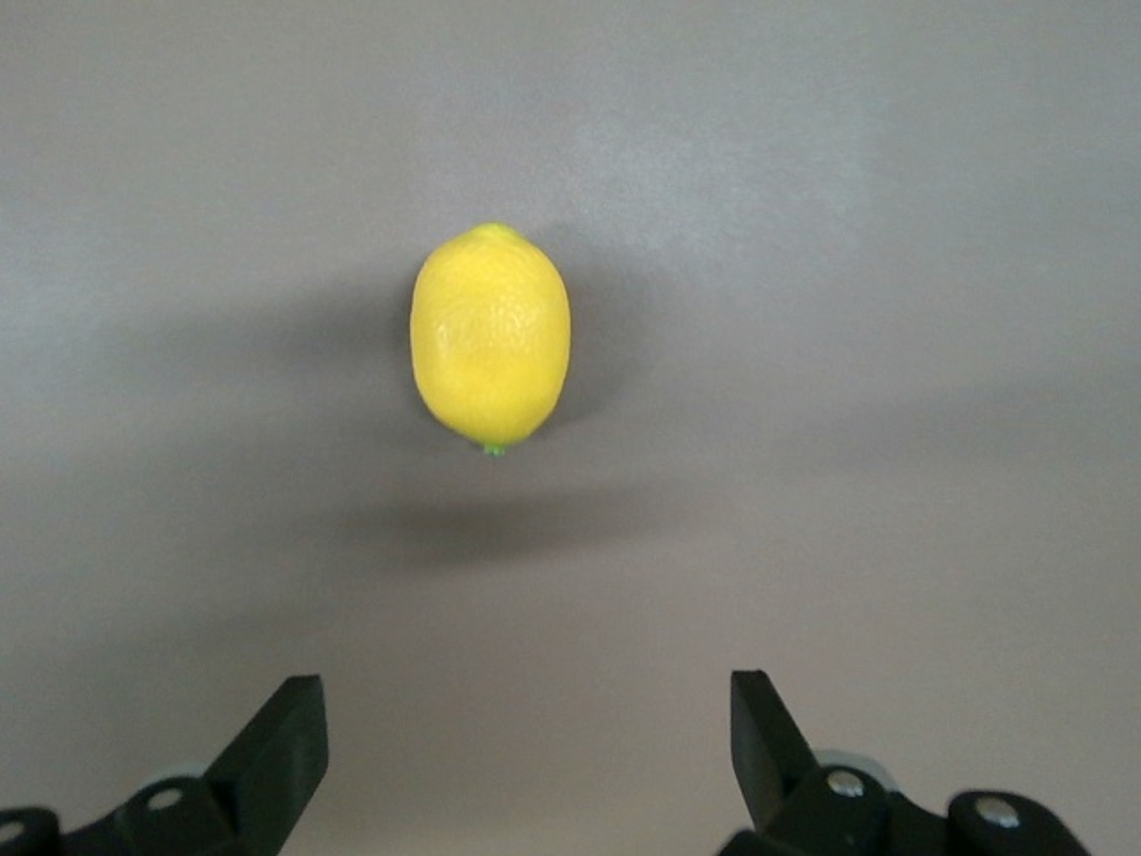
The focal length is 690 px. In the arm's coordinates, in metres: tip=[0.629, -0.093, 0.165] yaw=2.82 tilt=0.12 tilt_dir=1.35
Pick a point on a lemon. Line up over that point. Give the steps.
Lemon: at (491, 334)
Spot straight below the gripper: (544, 473)
Error right in the picture ≈ -0.017 m
Error up in the picture ≈ 0.072 m
Picture right, in the arm's axes = (cos(yaw), sin(yaw)) = (cos(2.82), sin(2.82)) = (-0.949, 0.316)
Picture up, in the arm's axes = (-sin(yaw), cos(yaw)) = (-0.316, -0.949)
Move = error right * picture right + error up * picture up = -0.017 * (-0.949, 0.316) + 0.072 * (-0.316, -0.949) = (-0.007, -0.074) m
Goal = tip + move = (0.629, -0.093) + (-0.007, -0.074) = (0.622, -0.167) m
Length of the move = sqrt((-0.007)^2 + (-0.074)^2) = 0.074 m
Lined up before moving (within 0.02 m)? 0.074 >= 0.02, so no
